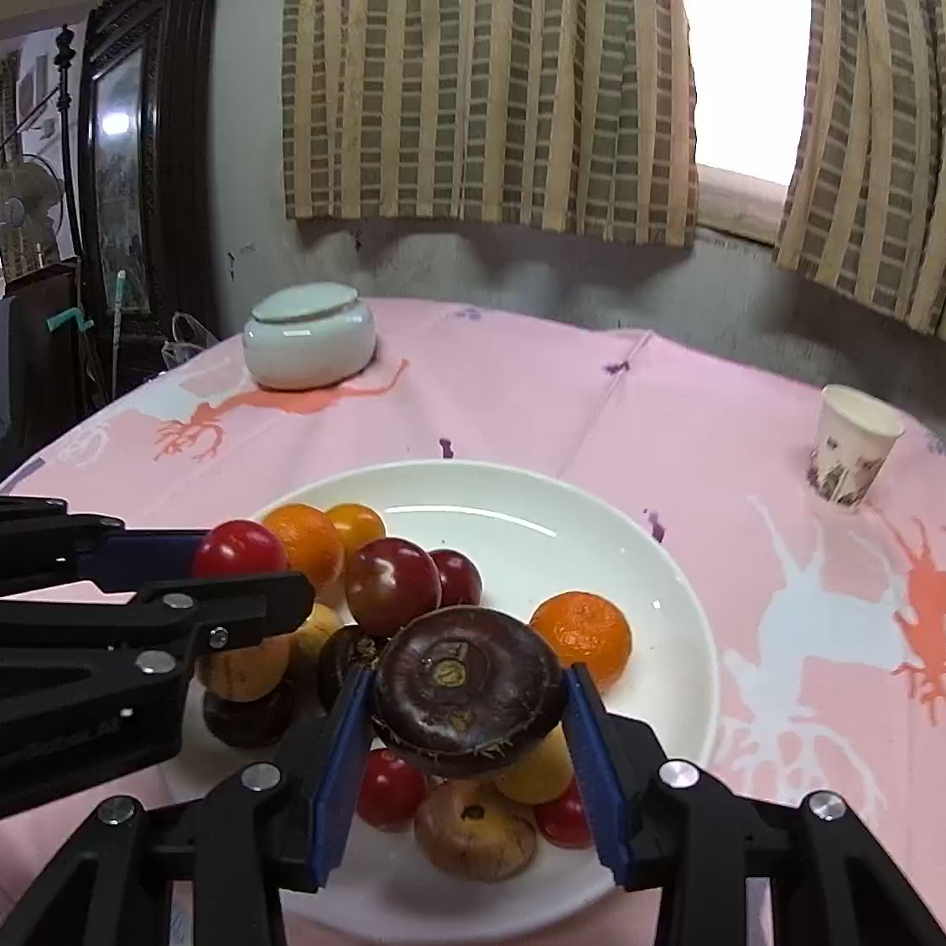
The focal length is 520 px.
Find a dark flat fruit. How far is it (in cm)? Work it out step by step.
Location: (469, 688)
Opposite edges: (396, 754), (531, 628)
Span in pixels = √((531 - 396)² + (754 - 628)²) = 185 px
True span ≈ 4.2 cm
Depth = focal length × true span / span in pixels = 520 × 4.2 / 185 = 11.8 cm
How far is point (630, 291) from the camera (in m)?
0.90
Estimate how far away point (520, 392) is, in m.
0.44
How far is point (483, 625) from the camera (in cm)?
11.8
